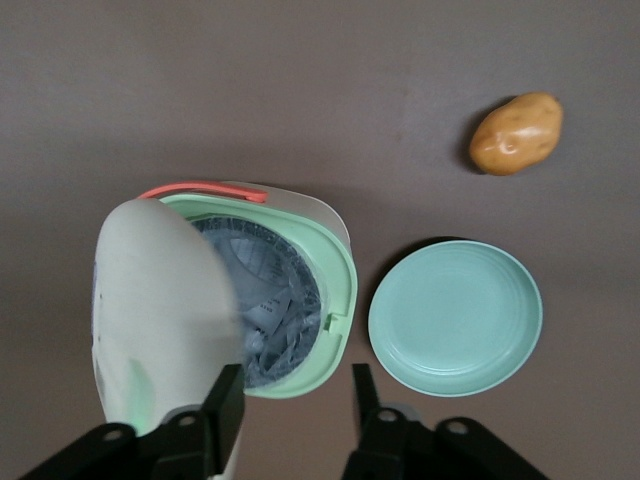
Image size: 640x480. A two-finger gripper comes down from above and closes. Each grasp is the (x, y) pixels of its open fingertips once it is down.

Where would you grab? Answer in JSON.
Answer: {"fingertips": [[493, 98], [529, 174]]}

